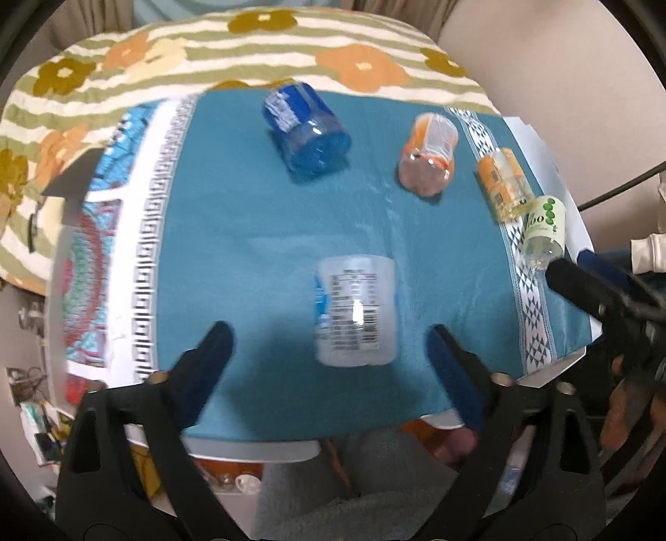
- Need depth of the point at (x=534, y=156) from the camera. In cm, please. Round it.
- 33 centimeters
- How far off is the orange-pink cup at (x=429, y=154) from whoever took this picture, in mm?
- 218 millimeters
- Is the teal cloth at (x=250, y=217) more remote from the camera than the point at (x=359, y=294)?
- yes
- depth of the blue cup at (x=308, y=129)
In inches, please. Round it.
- 8 inches
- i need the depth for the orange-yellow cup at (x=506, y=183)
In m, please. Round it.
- 0.24 meters
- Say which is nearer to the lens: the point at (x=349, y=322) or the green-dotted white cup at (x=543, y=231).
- the point at (x=349, y=322)
